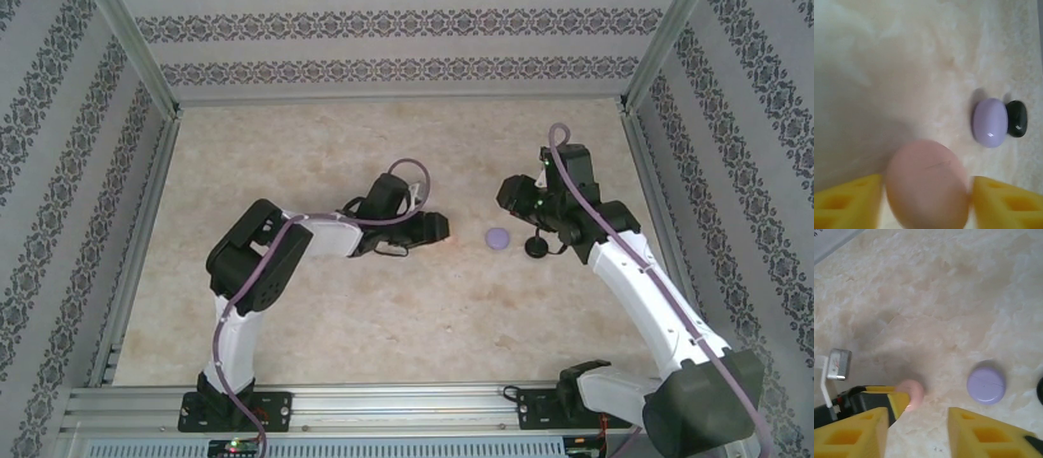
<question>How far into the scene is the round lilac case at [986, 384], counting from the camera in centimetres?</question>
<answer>about 24.6 centimetres</answer>
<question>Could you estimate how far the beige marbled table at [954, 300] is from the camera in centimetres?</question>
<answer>about 31.0 centimetres</answer>
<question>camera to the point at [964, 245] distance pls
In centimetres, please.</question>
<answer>about 32.1 centimetres</answer>
